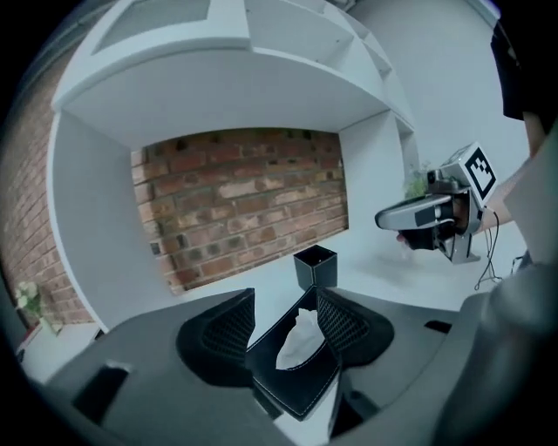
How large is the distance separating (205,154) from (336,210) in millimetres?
571

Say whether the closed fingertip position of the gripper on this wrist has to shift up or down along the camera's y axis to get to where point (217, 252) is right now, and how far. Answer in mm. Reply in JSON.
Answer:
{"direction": "down", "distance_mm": 41}

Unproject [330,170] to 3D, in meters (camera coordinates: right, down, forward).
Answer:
(0.211, -0.237, 0.540)

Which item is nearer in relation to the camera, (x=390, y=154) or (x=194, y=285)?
(x=390, y=154)

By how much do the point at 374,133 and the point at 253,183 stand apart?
42.7 centimetres

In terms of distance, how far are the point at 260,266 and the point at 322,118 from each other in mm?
508

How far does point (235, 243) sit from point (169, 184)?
0.279 meters

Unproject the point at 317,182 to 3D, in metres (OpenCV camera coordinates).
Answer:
(0.148, -0.172, 0.522)

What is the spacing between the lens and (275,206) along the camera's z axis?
46.3 centimetres

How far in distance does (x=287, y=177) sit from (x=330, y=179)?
0.711 ft

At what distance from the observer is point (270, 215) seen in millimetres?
462

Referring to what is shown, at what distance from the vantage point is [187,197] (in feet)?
1.118

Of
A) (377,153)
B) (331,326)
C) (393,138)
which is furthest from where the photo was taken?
(377,153)

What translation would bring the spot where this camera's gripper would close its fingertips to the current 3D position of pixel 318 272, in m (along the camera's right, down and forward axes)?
(0.081, 0.065, 0.193)

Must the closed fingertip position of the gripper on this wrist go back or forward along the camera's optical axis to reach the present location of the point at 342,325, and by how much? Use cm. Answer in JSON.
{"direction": "back", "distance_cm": 5.1}

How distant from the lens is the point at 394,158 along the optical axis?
11.57 inches

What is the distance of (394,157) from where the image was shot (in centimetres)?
29.2

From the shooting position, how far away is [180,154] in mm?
307

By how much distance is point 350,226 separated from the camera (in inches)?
20.89

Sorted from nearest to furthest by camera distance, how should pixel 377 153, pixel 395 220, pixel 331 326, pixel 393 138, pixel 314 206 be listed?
1. pixel 331 326
2. pixel 395 220
3. pixel 393 138
4. pixel 377 153
5. pixel 314 206

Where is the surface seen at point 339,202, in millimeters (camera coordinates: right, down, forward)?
(273, -101, 592)

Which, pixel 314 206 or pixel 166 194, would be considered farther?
pixel 314 206

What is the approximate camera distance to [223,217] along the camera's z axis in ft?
1.300

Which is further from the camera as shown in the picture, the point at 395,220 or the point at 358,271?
the point at 358,271

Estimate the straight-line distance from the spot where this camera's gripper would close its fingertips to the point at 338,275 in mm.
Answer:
345

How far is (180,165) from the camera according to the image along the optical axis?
0.315 m

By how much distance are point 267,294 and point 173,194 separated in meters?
0.398
